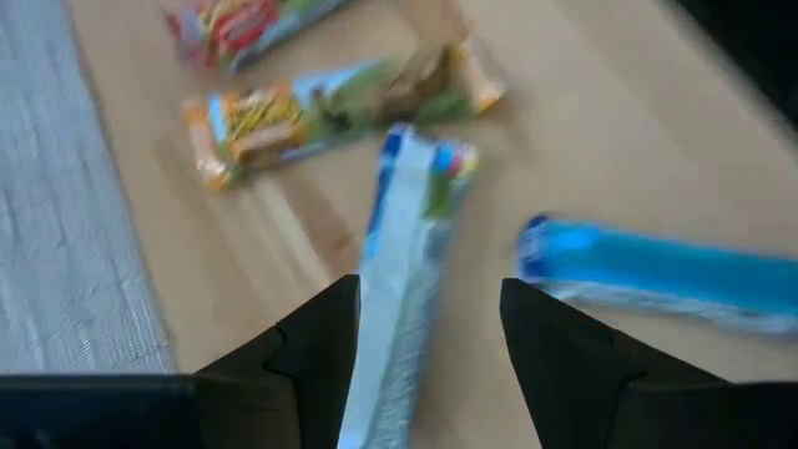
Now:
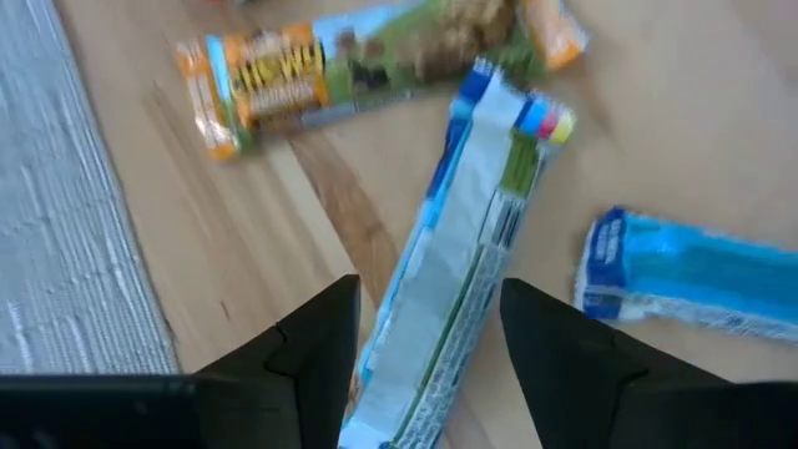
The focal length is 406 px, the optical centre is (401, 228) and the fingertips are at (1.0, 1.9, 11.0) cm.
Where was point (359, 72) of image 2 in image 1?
[328, 117]
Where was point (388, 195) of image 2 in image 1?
[354, 213]
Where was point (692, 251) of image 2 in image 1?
[607, 246]
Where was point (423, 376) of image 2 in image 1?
[383, 378]
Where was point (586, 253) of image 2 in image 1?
[517, 252]
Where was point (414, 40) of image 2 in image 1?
[370, 92]
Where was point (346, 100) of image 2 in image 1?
[318, 138]
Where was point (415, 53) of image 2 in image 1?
[372, 101]
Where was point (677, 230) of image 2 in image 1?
[592, 230]
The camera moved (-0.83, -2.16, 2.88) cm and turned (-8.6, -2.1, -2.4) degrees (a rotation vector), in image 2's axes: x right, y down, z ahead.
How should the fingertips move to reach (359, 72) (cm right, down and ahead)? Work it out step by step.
Same point in image 1: (328, 117)
Lens distortion: small
Corrected for the turn = (328, 117) rotated by (8.6, 2.1, 2.4) degrees = (346, 46)
Shift in y = 46 - 72 = -26 px
Pixels from centre = 46 - 228 = -182 px
Depth = (focal length × move down - pixels from centre × move ahead) / shift = (406 × (-2.16) - (-182) × 2.88) / (-26) = (-876.96 - (-524.16)) / (-26) = -352.8 / (-26) = 13.6 cm
Right of the camera = (x - centre x) × depth / focal length = (359 - 401) × 13.6 / 406 = -1.4 cm
Down from the camera = (y - centre y) × depth / focal length = (72 - 228) × 13.6 / 406 = -5.2 cm
From the fingertips = (right, down, depth) - fingertips = (-1.4, -5.2, 13.6) - (1.0, 1.9, 11.0) = (-2.4, -7.1, 2.6) cm
Between the fingers? no
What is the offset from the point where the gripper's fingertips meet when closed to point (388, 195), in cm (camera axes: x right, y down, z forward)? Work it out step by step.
Same point in image 1: (354, 213)
Lens distortion: small
Corrected for the turn = (354, 213) rotated by (8.6, 2.1, 2.4) degrees = (370, 150)
Shift in y = 150 - 195 = -45 px
Pixels from centre = 150 - 228 = -78 px
Depth = (focal length × move down - pixels from centre × move ahead) / shift = (406 × (-2.16) - (-78) × 2.88) / (-45) = (-876.96 - (-224.64)) / (-45) = -652.32 / (-45) = 14.5 cm
Right of the camera = (x - centre x) × depth / focal length = (388 - 401) × 14.5 / 406 = -0.5 cm
Down from the camera = (y - centre y) × depth / focal length = (195 - 228) × 14.5 / 406 = -1.2 cm
From the fingertips = (right, down, depth) - fingertips = (-0.5, -1.2, 14.5) - (1.0, 1.9, 11.0) = (-1.5, -3.1, 3.5) cm
Between the fingers? no
